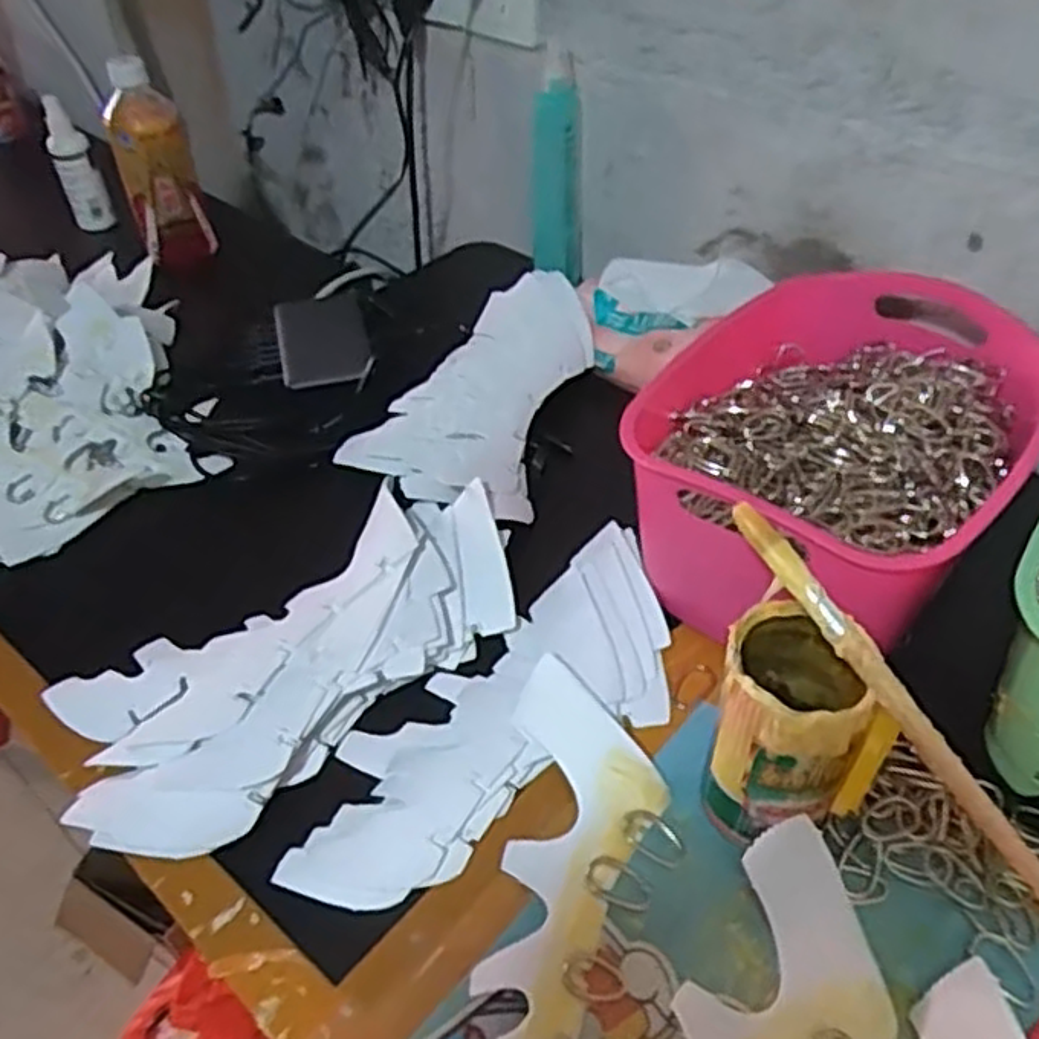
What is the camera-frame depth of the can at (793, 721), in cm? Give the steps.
Edges: (770, 598), (770, 827)
Physical size across the view ≈ 11.0 cm
Size in pixels = 827 − 598 = 229 px
Focal length ≈ 920 px
Depth = focal length × physical size / size in pixels = 920 × 11.0 / 229 = 44.2 cm
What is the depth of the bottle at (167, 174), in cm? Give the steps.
Edges: (121, 55), (189, 266)
Physical size across the view ≈ 20.6 cm
Size in pixels = √((189 − 121)² + (266 − 55)²) = 222 px
Depth = focal length × physical size / size in pixels = 920 × 20.6 / 222 = 85.4 cm
